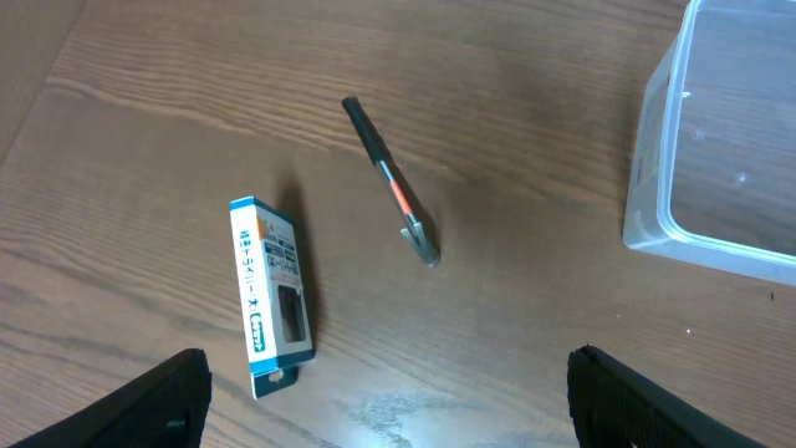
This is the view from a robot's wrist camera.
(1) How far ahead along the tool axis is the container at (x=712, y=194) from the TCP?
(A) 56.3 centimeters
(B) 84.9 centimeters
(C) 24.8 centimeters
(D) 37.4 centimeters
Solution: C
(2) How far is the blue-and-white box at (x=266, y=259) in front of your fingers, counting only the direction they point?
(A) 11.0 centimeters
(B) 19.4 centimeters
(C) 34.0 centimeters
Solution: B
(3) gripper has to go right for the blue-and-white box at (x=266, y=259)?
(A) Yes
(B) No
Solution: B
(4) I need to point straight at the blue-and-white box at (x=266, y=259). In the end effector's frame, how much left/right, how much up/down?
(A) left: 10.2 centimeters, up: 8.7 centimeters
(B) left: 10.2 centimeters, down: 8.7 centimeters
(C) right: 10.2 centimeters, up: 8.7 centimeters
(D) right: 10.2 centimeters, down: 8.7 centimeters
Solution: B
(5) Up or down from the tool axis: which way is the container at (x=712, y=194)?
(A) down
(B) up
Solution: A
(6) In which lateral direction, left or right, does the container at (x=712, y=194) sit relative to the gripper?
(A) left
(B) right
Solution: B
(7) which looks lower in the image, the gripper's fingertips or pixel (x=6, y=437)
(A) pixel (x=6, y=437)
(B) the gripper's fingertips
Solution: A
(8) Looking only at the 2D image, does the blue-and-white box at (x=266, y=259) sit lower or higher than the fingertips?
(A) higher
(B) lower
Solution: A
